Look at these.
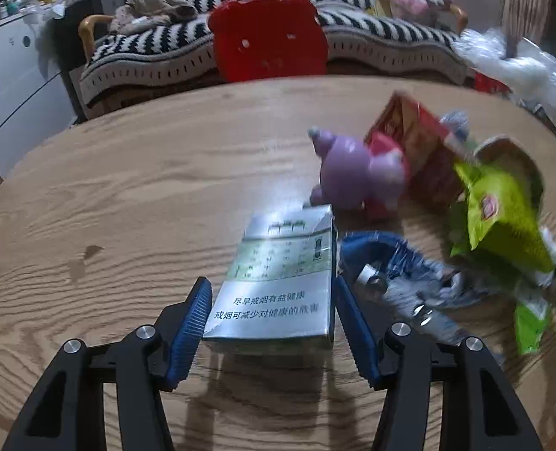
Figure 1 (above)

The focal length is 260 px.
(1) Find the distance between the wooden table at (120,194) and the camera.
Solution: About 21.9 cm
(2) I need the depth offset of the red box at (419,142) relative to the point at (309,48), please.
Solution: About -43.3 cm
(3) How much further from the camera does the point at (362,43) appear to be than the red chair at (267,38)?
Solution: About 18.1 cm
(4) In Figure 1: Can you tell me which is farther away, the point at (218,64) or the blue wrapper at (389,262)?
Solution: The point at (218,64)
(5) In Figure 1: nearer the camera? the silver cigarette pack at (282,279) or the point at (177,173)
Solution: The silver cigarette pack at (282,279)
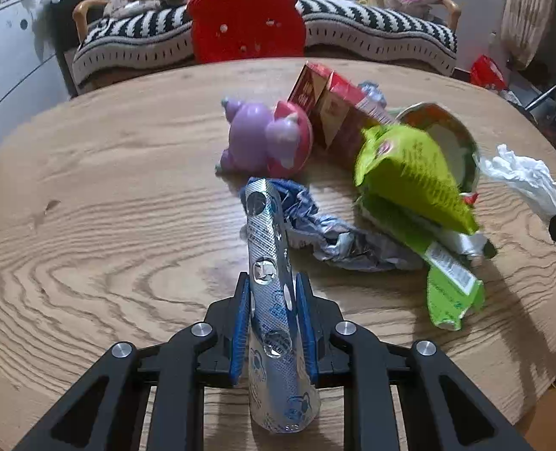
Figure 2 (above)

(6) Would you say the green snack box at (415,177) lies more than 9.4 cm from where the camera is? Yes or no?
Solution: Yes
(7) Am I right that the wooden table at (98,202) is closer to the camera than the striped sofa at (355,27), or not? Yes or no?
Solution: Yes
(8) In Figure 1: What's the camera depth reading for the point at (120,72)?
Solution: About 69.8 cm
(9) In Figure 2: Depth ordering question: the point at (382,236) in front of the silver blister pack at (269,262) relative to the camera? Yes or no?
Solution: No
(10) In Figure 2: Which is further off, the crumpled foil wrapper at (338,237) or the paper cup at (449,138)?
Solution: The paper cup
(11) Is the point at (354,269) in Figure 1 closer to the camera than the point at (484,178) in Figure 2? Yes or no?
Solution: Yes
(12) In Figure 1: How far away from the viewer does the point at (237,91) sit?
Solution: About 34.2 cm
